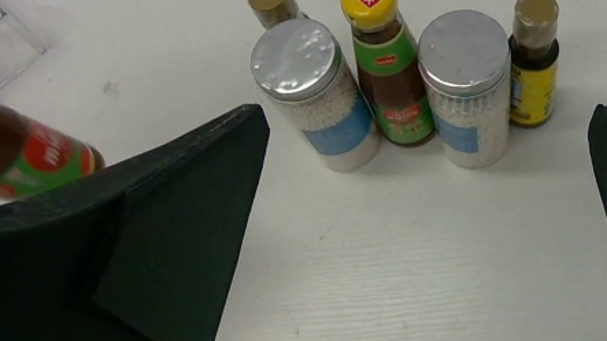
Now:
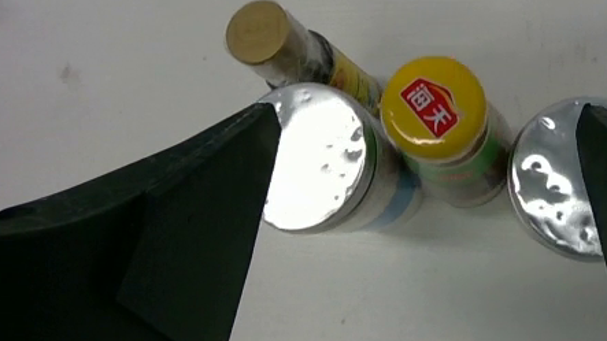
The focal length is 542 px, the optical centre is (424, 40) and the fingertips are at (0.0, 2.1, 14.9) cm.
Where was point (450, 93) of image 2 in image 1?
out of view
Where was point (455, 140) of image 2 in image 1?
[378, 12]
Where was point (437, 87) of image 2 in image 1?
out of view
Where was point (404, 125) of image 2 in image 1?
[352, 6]
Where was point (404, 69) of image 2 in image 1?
out of view
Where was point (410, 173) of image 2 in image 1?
[364, 100]
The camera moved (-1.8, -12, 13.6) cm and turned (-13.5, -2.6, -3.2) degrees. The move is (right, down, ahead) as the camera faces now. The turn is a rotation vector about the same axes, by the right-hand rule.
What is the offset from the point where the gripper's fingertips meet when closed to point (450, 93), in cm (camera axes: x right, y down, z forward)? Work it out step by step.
In image 1: out of view, so can't triangulate
Estimated depth ~ 16.5 cm
Right of the camera = (x - centre x) * depth / focal length = (450 - 424) * 16.5 / 542 = 0.8 cm
Down from the camera = (y - centre y) * depth / focal length = (93 - 40) * 16.5 / 542 = 1.6 cm
Offset = (right, down, depth) - fingertips = (0.8, 1.6, 16.5) - (0.0, 2.1, 14.9) = (0.8, -0.5, 1.6) cm
Between the fingers? maybe
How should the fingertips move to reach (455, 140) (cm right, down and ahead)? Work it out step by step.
In image 1: (378, 12)
Lens distortion: small
With the camera's turn undone = (378, 12) rotated by (13.5, 2.6, 3.2) degrees = (407, -122)
Disparity in y = -122 - 140 = -262 px
Pixels from centre = -122 - 40 = -162 px
Depth = (focal length * move down - pixels from centre * move ahead) / disparity = (542 * (-12) - (-162) * 13.6) / (-262) = (-6504 - (-2203.2)) / (-262) = -4300.8 / (-262) = 16.4 cm
Right of the camera = (x - centre x) * depth / focal length = (455 - 424) * 16.4 / 542 = 0.9 cm
Down from the camera = (y - centre y) * depth / focal length = (140 - 40) * 16.4 / 542 = 3.0 cm
Offset = (right, down, depth) - fingertips = (0.9, 3.0, 16.4) - (0.0, 2.1, 14.9) = (0.9, 0.9, 1.5) cm
Between the fingers? maybe
